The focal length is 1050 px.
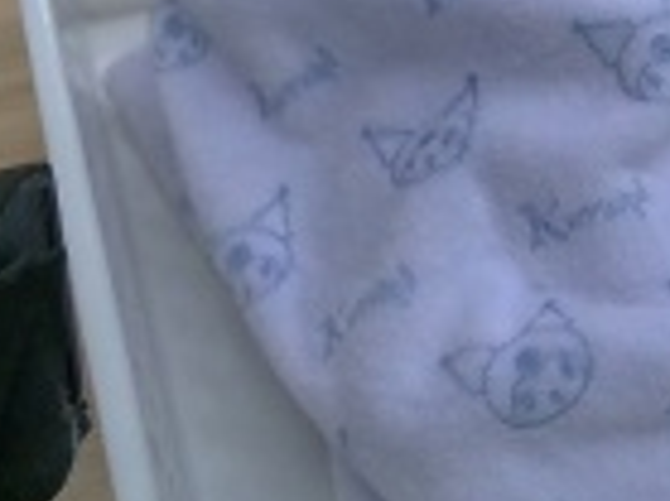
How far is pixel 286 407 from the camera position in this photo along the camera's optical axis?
0.825ft

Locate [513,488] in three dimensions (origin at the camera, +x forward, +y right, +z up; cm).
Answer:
(18.8, 3.3, -4.3)

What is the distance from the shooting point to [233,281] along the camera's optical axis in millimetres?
233

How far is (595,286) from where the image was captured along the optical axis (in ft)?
0.663

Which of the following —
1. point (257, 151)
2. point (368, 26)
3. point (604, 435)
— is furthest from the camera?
point (257, 151)

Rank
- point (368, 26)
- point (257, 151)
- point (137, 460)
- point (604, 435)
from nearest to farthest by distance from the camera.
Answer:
point (137, 460) → point (604, 435) → point (368, 26) → point (257, 151)

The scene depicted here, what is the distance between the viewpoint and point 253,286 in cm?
23.0

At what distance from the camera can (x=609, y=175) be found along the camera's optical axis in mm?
200

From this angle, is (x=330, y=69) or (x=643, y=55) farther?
(x=330, y=69)

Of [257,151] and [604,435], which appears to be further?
[257,151]

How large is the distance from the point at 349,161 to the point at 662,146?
0.067 metres

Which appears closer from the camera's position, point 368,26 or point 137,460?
point 137,460

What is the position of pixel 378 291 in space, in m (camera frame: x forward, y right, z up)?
(0.208, 0.009, -0.008)

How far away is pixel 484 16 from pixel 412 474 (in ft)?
0.297

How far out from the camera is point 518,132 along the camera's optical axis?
0.206m

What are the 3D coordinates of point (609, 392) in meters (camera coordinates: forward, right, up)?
(0.185, 0.050, -0.026)

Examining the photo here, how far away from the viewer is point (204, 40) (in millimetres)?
243

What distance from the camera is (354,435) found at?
0.670 ft

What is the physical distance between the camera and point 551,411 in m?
0.187

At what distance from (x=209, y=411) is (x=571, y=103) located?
110 mm

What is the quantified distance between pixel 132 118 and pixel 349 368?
4.72 inches

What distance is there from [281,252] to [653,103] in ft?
0.281
